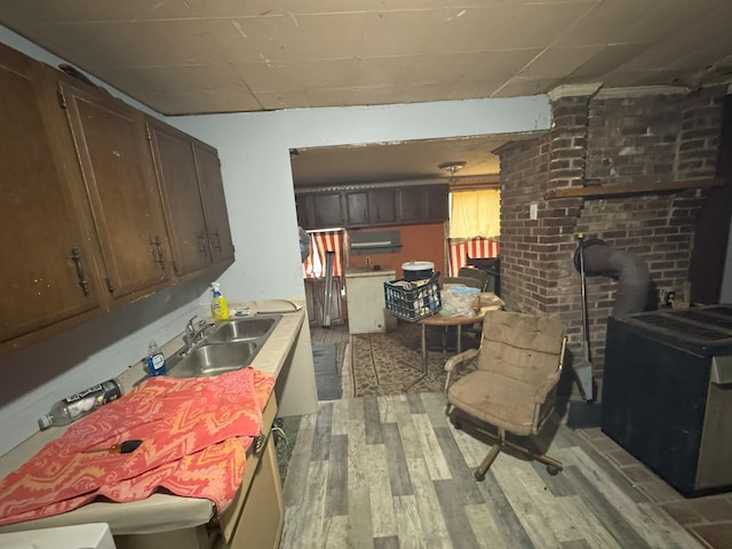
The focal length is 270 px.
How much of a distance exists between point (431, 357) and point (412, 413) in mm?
1076

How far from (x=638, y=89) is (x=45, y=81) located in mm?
3358

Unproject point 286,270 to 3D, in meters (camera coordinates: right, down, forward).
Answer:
(-0.67, -0.03, 2.29)

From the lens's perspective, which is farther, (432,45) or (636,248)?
(636,248)

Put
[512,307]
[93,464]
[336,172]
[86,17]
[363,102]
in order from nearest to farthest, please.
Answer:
[93,464]
[86,17]
[363,102]
[512,307]
[336,172]

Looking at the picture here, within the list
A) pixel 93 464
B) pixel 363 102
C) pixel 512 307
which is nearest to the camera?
pixel 93 464

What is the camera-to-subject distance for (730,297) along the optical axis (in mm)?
2059

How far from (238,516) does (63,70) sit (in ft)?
6.18

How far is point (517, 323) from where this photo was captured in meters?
2.08

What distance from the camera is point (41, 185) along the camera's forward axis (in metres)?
0.87

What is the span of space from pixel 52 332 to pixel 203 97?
1613mm

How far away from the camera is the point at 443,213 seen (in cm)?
488

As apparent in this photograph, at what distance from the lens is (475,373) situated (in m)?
2.14

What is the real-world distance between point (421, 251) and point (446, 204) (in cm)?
95

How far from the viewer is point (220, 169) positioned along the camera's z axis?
2.10 metres

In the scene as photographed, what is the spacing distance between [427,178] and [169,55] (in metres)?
4.02

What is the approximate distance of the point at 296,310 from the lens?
2283 millimetres

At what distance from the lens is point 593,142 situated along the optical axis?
6.89 feet

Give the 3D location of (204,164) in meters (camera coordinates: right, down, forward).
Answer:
(-1.10, -0.75, 1.85)

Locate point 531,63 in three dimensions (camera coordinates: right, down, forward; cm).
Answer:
(96, -123, 158)

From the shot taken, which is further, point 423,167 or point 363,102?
point 423,167

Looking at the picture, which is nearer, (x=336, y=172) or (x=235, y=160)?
(x=235, y=160)

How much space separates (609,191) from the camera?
2.00 meters
